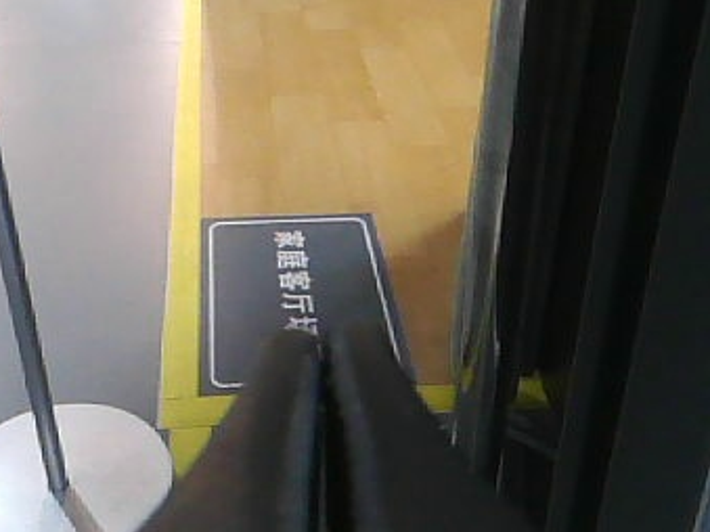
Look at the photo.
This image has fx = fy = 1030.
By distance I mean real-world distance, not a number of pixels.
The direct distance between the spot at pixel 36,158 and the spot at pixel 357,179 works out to 64 cm.
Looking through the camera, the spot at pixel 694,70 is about 31 cm away.
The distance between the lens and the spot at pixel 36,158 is 203 cm.
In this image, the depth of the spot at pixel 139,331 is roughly 160 cm.
